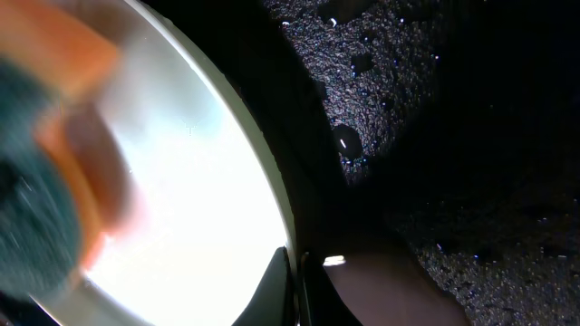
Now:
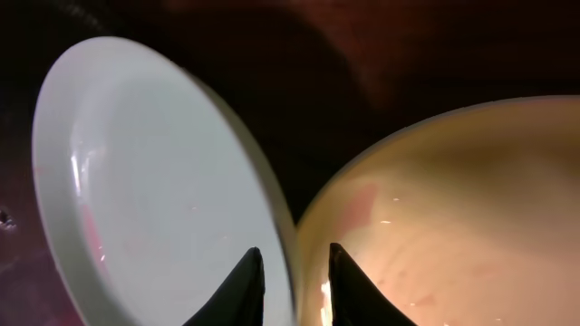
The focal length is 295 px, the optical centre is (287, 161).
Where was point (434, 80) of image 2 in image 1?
out of view
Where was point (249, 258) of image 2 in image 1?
on the gripper
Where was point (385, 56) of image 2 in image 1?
out of view
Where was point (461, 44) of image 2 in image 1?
out of view
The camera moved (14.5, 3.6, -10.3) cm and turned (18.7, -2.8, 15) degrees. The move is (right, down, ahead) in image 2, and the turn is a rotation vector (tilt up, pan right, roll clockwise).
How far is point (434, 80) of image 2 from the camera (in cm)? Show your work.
Match in image 1: out of view, so can't triangulate
Estimated depth: about 11.8 cm
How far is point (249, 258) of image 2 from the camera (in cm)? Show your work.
Match in image 1: it moves with the camera, so can't triangulate
Estimated depth: about 8.2 cm
